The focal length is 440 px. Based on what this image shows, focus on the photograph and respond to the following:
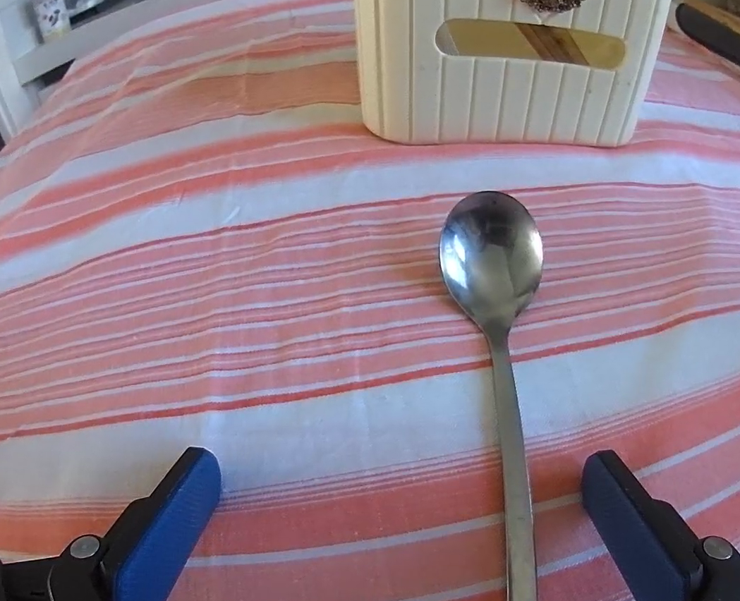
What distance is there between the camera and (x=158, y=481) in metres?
0.109

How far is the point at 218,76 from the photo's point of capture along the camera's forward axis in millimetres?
298

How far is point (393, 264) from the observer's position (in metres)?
0.157

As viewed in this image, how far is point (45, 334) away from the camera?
0.484 feet

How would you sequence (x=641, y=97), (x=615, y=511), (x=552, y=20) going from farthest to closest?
(x=641, y=97) → (x=552, y=20) → (x=615, y=511)

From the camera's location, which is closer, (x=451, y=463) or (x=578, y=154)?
(x=451, y=463)

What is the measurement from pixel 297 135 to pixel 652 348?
19.8 cm

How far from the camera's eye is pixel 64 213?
0.660 feet

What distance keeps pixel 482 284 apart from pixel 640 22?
16.2 cm

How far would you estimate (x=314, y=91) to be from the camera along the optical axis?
0.262 m

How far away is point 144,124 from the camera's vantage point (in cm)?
25.7

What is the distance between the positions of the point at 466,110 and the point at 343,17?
0.290 meters

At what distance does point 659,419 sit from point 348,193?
0.490ft

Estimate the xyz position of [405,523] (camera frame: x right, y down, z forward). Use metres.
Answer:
(0.009, 0.056, 0.100)

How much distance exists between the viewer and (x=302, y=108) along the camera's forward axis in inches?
9.63

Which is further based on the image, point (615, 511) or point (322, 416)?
point (322, 416)

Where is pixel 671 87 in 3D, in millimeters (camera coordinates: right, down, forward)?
(260, -196, 283)

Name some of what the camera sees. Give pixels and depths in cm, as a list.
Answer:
- striped cloth [119, 261]: 17.0 cm
- metal spoon [504, 373]: 12.4 cm
- white utensil holder [514, 34]: 16.4 cm
